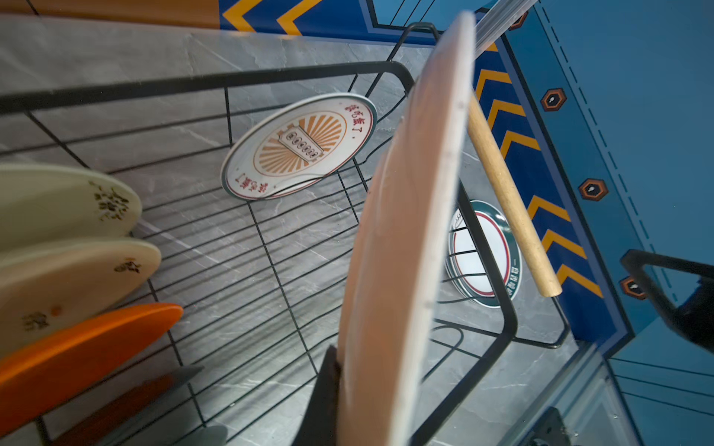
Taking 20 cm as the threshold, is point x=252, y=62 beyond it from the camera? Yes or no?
yes
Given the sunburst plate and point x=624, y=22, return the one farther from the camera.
point x=624, y=22
